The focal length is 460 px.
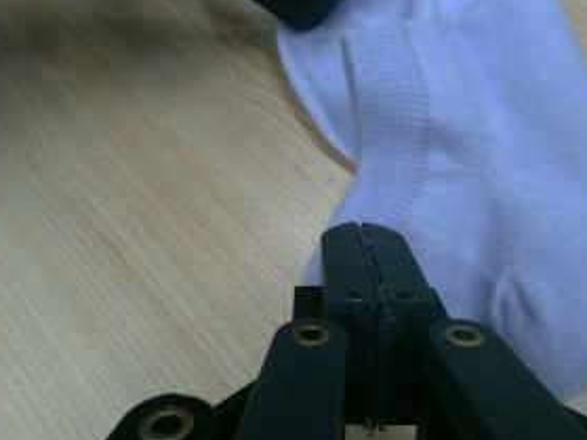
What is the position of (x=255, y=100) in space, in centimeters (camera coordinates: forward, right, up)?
(14.3, -1.1, 3.7)

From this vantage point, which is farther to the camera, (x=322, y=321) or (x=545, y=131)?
(x=545, y=131)

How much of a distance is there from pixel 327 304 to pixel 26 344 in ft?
0.289

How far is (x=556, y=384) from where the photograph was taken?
7.6 centimetres

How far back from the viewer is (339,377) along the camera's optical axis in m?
0.059

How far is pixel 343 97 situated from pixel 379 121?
1.9cm

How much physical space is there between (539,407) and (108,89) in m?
0.149

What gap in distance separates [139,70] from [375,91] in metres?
0.082

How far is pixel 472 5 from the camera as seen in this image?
132 millimetres

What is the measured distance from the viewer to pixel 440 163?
0.094 meters

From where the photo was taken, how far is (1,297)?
126mm

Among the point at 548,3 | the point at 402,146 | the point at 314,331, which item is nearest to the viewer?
the point at 314,331

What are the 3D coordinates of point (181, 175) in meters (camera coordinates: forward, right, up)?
(0.135, -0.032, 0.013)

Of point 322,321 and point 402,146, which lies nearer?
point 322,321

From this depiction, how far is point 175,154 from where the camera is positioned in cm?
13.8

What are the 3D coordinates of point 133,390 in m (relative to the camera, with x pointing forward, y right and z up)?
(0.111, -0.038, -0.041)

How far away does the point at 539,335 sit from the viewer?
81 millimetres

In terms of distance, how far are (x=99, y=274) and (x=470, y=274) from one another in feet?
0.310

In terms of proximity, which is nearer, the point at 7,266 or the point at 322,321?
the point at 322,321

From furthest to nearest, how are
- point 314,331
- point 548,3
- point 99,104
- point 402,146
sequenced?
point 99,104, point 548,3, point 402,146, point 314,331

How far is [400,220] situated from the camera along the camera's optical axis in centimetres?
9.5

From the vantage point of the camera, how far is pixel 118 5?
16.8 centimetres

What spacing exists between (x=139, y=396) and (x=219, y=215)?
0.050 meters
